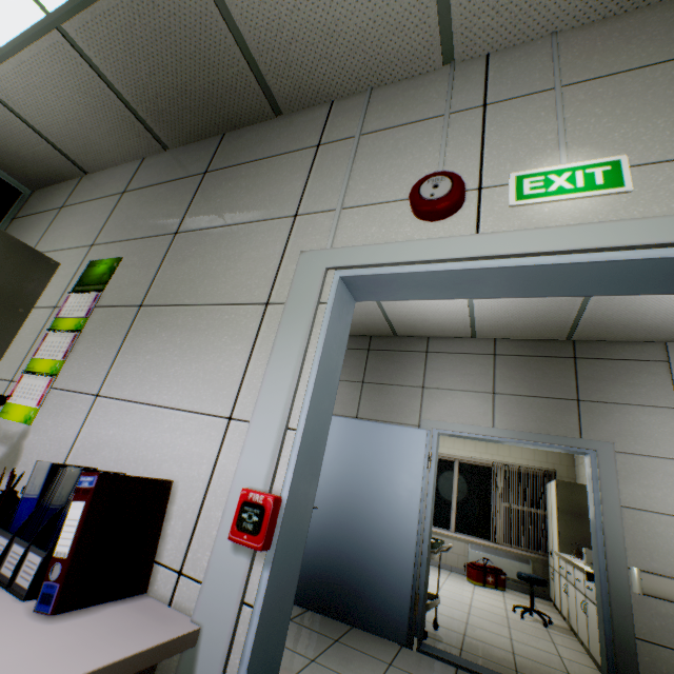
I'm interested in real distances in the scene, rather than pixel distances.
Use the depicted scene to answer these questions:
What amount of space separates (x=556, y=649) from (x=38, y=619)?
559 cm

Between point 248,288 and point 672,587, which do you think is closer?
point 248,288

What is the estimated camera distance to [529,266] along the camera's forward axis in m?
1.08

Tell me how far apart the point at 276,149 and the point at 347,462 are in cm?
338

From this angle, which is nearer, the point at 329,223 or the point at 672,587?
the point at 329,223

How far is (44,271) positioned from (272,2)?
213 cm

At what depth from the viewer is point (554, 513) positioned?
6180 mm

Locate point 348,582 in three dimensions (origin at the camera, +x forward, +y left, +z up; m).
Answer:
(3.53, -0.12, -2.57)

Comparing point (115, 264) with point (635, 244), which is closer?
point (635, 244)

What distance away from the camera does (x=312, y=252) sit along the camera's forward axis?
144 centimetres

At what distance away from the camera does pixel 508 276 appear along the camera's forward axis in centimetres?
114

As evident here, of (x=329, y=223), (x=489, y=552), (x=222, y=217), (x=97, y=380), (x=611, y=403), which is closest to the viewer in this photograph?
(x=329, y=223)

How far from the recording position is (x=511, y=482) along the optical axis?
781 cm

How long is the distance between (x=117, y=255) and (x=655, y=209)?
2.58 m

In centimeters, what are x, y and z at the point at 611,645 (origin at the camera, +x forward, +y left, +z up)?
(277, -225, -253)

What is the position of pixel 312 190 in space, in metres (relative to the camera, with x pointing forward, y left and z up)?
(1.66, 0.12, 0.72)

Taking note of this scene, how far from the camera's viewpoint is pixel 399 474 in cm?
383

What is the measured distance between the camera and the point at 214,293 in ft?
5.23

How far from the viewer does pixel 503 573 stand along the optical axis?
6648 millimetres

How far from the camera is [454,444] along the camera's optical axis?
844 centimetres

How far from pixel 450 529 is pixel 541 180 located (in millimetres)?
8551

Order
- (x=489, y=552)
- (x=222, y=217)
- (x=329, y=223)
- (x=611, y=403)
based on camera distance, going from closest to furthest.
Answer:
1. (x=329, y=223)
2. (x=222, y=217)
3. (x=611, y=403)
4. (x=489, y=552)

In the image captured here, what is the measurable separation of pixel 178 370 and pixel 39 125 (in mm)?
2580
